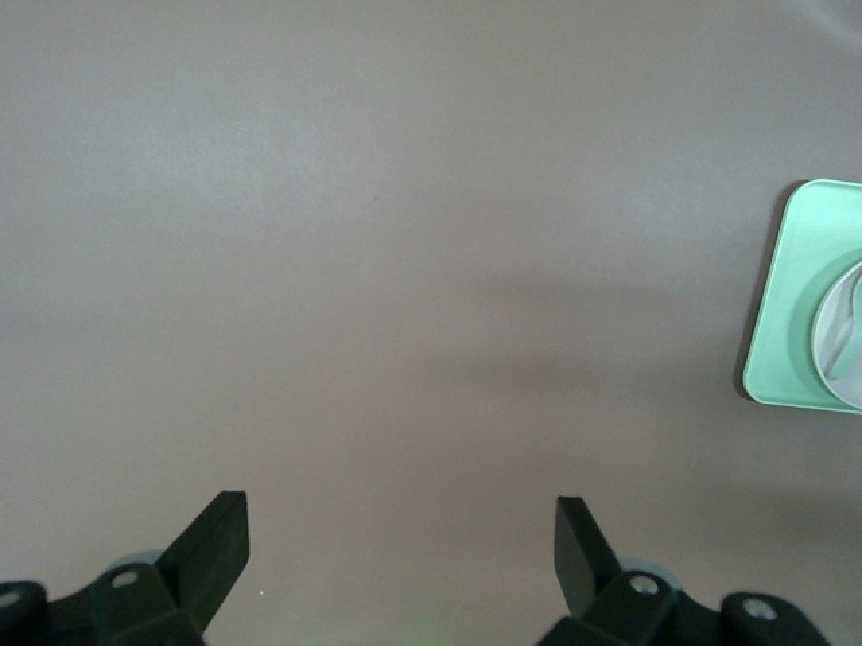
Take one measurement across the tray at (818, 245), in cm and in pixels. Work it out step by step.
Actual size: about 26.6 cm
Edge pixels: (802, 185), (802, 407)
Size in the image = 407 - 185 = 222 px
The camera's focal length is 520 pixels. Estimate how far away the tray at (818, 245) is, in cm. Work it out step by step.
Depth = focal length * actual size / size in the image = 520 * 26.6 / 222 = 62.3 cm
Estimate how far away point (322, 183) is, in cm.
56.7
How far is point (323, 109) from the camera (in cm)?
55.4
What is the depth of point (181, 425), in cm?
60.5
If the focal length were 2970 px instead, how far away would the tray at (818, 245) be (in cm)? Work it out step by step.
Depth = focal length * actual size / size in the image = 2970 * 26.6 / 222 = 355.9 cm
